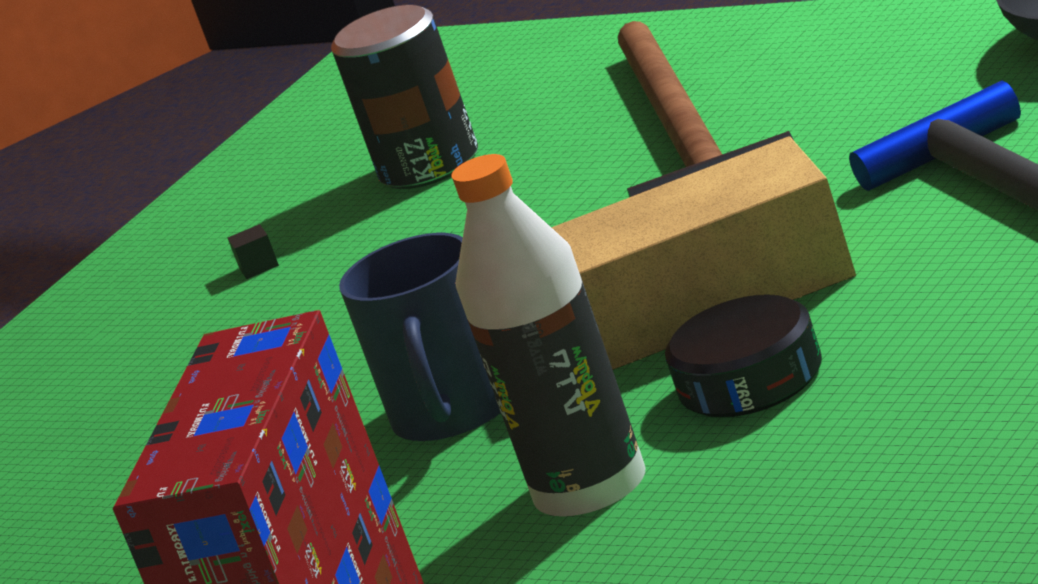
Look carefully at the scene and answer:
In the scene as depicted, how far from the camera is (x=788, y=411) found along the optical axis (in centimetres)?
185.7

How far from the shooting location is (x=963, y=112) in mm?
2085

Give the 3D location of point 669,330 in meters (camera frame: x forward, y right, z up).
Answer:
(1.969, 0.089, -0.023)

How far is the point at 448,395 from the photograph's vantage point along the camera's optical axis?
1.948 meters

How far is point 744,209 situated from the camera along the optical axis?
1951 millimetres

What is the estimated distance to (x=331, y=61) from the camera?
8.549 ft

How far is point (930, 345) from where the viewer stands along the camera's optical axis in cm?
187.4

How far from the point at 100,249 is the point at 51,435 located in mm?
291

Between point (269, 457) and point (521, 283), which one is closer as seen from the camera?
point (269, 457)

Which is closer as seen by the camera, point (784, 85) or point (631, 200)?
point (631, 200)

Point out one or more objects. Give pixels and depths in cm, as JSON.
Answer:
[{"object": "hammer", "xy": [955, 146], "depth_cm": 204.6}, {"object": "can", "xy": [405, 96], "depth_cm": 228.5}]

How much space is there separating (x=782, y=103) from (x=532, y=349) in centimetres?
52.2

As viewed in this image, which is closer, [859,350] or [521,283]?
[521,283]

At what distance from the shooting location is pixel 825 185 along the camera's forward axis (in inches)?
77.00

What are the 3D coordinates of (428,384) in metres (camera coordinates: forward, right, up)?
(1.904, -0.052, -0.053)

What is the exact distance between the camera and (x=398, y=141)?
230.0 centimetres

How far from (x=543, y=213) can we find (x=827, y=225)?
0.295 m

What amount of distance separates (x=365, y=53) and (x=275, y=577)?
0.783 m
